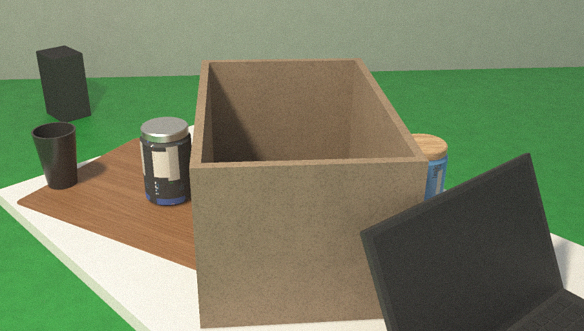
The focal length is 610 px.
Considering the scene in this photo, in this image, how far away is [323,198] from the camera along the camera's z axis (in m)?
0.67

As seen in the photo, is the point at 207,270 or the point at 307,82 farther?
the point at 307,82

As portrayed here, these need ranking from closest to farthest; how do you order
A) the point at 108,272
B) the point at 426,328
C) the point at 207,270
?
the point at 426,328, the point at 207,270, the point at 108,272

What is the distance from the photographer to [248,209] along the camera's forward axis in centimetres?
67.1

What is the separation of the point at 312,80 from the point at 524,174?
0.38 metres

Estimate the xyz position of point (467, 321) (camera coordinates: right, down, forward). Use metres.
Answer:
(0.201, 0.178, 0.694)

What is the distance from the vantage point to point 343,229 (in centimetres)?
69.6

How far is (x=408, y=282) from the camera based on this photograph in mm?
646

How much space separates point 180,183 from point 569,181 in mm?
2066

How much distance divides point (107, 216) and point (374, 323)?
46.5 cm

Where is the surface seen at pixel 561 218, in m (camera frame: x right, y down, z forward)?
(1.016, 0.199, 2.289)

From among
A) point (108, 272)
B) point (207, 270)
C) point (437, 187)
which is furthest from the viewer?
point (437, 187)

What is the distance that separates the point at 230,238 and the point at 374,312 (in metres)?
0.21

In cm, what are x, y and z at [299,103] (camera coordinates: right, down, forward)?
(1.3, -10.3, 101.6)

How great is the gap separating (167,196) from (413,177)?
458mm

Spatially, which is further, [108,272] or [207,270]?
[108,272]

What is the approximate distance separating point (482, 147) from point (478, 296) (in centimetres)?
224.8

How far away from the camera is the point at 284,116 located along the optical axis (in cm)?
102.4

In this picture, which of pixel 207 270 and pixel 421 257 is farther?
pixel 207 270

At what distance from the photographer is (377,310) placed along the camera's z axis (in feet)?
2.48

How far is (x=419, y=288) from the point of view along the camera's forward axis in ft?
2.15

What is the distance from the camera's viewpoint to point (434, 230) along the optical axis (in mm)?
676

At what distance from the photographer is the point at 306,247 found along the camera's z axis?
70.2 centimetres
